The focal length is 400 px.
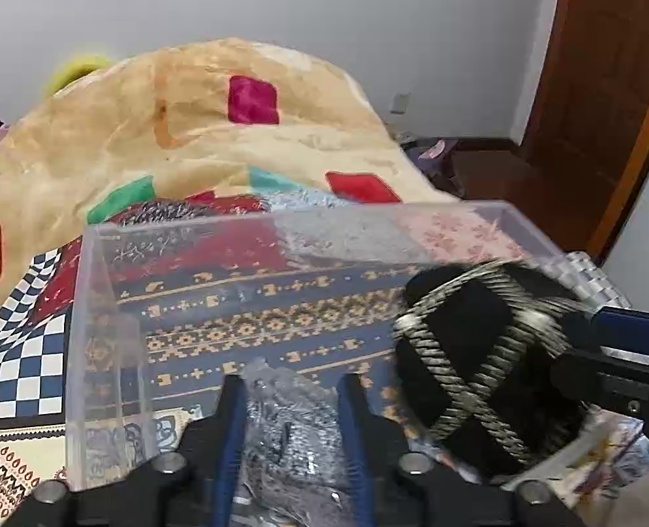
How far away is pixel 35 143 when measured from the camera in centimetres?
48.7

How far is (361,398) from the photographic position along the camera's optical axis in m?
0.105

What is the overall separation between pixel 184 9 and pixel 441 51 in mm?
1120

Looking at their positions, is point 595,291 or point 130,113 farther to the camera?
point 130,113

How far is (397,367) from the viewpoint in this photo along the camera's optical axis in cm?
18.8

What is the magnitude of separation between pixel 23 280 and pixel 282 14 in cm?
134.3

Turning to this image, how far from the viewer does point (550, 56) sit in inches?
66.98

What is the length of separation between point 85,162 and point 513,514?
0.602 m

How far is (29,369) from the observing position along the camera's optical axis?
0.176 metres

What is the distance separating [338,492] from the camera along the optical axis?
0.443 ft

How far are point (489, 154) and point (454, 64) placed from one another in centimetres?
60.1

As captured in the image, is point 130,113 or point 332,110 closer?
point 130,113

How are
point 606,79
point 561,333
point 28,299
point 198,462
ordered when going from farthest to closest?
1. point 606,79
2. point 28,299
3. point 561,333
4. point 198,462

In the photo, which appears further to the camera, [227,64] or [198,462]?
[227,64]

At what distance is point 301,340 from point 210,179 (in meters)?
0.267

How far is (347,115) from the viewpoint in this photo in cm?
68.7

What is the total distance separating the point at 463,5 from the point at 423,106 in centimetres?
54.9

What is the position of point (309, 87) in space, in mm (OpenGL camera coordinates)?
(-22, 310, -662)

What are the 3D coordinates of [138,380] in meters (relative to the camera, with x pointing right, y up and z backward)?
(-0.095, -0.059, -0.183)

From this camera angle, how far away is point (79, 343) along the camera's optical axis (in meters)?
0.113

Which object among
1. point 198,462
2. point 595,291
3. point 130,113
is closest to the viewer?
point 198,462

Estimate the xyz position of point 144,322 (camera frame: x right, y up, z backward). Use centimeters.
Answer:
(-10.6, -3.4, -21.9)

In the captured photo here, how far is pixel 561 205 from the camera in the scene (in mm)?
1833
